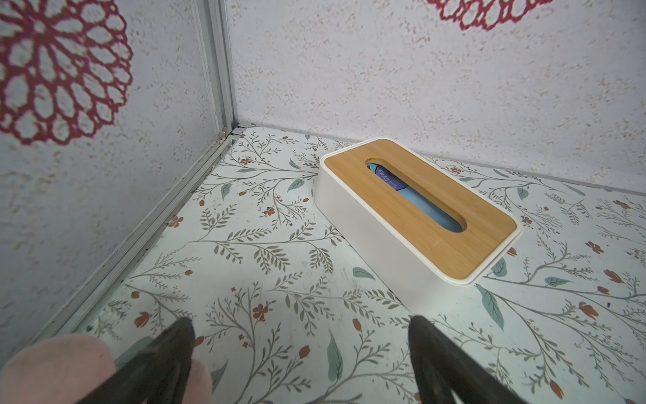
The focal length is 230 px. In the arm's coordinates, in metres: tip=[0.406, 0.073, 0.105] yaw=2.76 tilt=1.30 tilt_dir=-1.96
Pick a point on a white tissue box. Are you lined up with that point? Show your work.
White tissue box: at (416, 214)
Where the gripper would land, going straight down: (301, 383)
Error right in the image ≈ 0.098 m
Error up in the image ≈ 0.103 m
Image right, in the arm's axes = (cos(yaw), sin(yaw)) = (cos(2.76), sin(2.76)) = (-0.928, 0.372)
Image up, in the arm's axes = (-sin(yaw), cos(yaw)) = (-0.372, -0.928)
Move = error right × image right + error up × image up = 0.098 × (-0.928, 0.372) + 0.103 × (-0.372, -0.928) = (-0.129, -0.059) m
Target = tip + move = (0.406, 0.073) + (-0.129, -0.059) = (0.277, 0.014) m
Distance to move = √((-0.129)² + (-0.059)²) = 0.142 m
Lined up (within 0.02 m)? 0.142 ≥ 0.02, so no
